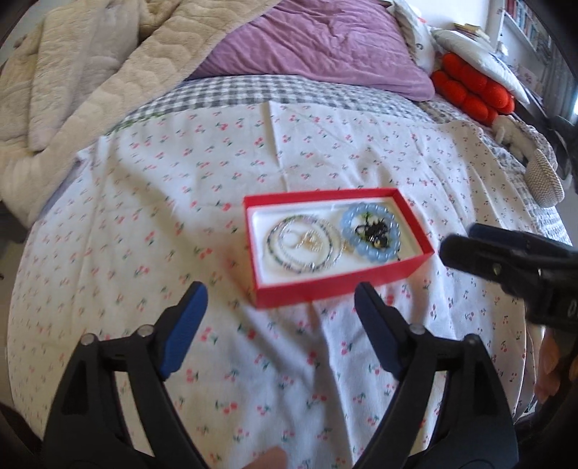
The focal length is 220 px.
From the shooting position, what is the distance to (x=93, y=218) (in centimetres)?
24.8

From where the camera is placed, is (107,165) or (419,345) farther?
(107,165)

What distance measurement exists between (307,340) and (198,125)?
33.3 cm

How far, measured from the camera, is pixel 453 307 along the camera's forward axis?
19.9 cm

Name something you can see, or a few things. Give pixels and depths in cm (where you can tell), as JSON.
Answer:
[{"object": "pale blue bead bracelet", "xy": [372, 231]}, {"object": "red box", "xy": [336, 285], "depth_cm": 17.9}]

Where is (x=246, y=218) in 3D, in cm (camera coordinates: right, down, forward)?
(-2.8, -0.8, 18.8)

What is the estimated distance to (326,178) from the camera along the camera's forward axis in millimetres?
290

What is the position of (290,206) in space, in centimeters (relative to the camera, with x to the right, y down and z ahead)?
(1.1, -2.1, 22.0)

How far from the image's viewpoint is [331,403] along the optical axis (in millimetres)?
146

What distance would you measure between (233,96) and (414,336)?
0.425 meters

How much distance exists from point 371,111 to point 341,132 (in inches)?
4.84

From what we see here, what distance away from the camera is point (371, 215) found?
0.228m

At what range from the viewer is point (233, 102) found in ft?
1.129

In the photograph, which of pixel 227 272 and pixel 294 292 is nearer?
pixel 294 292

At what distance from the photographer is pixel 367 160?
1.062 feet

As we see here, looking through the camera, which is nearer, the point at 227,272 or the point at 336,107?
the point at 227,272

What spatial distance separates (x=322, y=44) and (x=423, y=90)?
36.6cm

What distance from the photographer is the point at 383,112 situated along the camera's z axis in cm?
39.4
